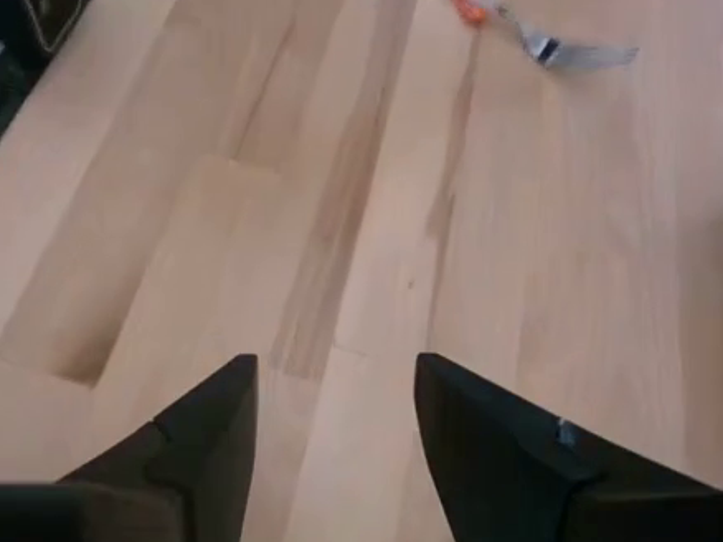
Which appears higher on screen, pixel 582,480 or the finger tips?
the finger tips
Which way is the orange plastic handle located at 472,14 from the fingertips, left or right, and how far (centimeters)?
right by 11.4 centimeters
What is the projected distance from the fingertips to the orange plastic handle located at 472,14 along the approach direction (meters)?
approx. 0.304 meters
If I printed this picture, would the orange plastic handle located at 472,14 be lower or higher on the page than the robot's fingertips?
higher
